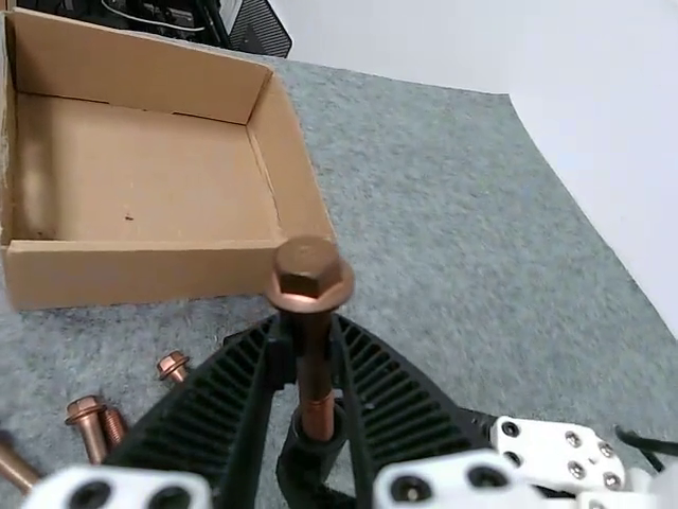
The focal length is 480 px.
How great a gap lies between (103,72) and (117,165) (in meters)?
0.075

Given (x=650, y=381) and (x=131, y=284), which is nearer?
(x=131, y=284)

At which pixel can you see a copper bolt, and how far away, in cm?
(309, 319), 11.9 cm

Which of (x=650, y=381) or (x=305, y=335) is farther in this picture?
(x=650, y=381)

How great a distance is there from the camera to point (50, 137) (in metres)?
0.386

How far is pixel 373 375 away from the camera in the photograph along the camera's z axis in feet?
0.333

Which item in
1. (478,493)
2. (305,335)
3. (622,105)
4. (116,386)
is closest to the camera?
(478,493)

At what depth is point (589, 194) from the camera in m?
0.657

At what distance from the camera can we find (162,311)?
13.20 inches

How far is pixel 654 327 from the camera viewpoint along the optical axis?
538mm

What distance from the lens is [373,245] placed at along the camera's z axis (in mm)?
458

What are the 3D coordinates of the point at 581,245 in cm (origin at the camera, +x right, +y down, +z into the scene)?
(30.7, -0.5, 58.6)

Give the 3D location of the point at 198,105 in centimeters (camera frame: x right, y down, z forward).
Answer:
(-11.8, -13.2, 44.3)

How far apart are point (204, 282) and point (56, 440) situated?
12.4cm

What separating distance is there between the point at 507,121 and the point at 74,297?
2.105 feet

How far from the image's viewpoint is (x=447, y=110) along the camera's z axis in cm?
67.9

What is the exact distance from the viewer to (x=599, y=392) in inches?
17.59

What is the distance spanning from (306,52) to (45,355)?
1180 millimetres
